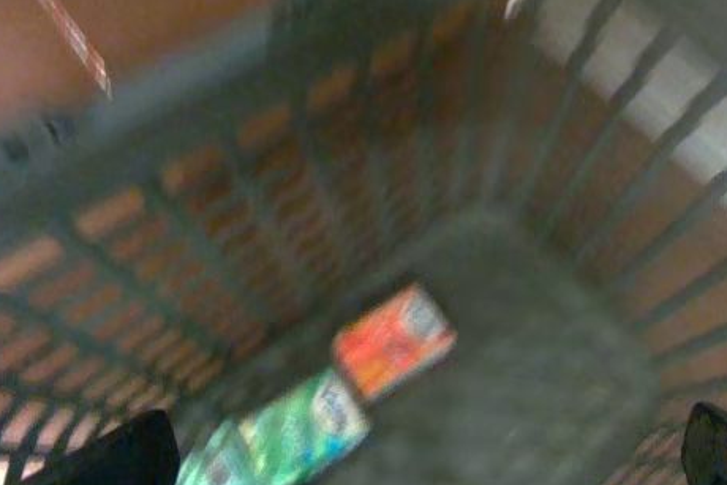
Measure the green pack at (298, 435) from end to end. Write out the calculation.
True size ≈ 7.6 cm
Edges: (253, 463), (354, 401)
Apparent size = √((354 − 253)² + (463 − 401)²) = 119 px
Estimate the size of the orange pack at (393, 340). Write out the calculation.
True size ≈ 8.1 cm
Edges: (346, 371), (440, 312)
Apparent size = √((440 − 346)² + (371 − 312)²) = 111 px
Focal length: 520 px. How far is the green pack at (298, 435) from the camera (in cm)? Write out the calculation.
Depth = focal length × true size / apparent size = 520 × 7.6 / 119 = 33.2 cm
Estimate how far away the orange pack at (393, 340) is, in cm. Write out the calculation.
Depth = focal length × true size / apparent size = 520 × 8.1 / 111 = 37.9 cm
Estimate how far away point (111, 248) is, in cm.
22.4
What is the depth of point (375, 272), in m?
0.413
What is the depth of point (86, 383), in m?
0.278
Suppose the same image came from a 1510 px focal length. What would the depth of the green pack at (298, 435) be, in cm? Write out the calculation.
Depth = focal length × true size / apparent size = 1510 × 7.6 / 119 = 96.4 cm
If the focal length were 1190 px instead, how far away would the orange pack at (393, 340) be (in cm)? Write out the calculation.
Depth = focal length × true size / apparent size = 1190 × 8.1 / 111 = 86.8 cm
